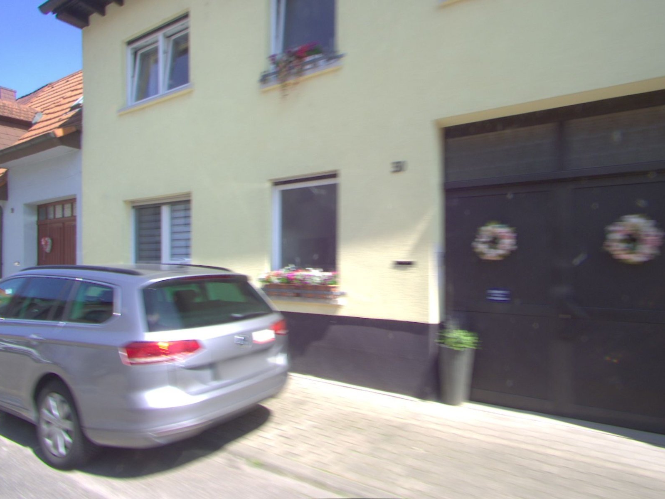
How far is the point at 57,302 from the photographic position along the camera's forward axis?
137 inches

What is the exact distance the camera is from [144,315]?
9.83ft

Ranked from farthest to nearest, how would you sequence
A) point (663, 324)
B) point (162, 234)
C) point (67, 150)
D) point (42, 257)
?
point (42, 257) > point (67, 150) > point (162, 234) > point (663, 324)

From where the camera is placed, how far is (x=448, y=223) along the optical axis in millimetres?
4549

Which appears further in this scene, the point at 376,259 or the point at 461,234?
the point at 376,259

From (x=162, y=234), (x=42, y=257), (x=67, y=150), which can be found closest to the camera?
(x=162, y=234)

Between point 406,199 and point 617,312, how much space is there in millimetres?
2338

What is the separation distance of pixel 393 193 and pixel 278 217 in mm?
1948

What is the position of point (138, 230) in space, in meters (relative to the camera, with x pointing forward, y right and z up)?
(8.04, -3.69, 0.34)

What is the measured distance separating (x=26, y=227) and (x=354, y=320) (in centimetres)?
959

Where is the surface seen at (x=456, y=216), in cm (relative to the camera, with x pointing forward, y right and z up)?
(452, 140, 35)

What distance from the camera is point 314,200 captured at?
715cm

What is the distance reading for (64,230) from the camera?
9.91 m

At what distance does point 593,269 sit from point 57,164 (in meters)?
10.5

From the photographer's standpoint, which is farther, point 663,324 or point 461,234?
point 461,234

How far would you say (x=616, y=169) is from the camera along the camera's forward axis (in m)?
3.61

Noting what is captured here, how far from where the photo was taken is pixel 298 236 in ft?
22.2

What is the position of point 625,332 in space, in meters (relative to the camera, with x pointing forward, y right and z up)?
(3.59, 2.70, -0.74)

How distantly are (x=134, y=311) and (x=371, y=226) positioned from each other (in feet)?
9.07

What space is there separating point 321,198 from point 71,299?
4.45m

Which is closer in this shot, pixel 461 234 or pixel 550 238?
pixel 550 238

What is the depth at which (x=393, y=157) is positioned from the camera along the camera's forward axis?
4.68 meters

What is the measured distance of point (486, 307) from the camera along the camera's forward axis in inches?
168
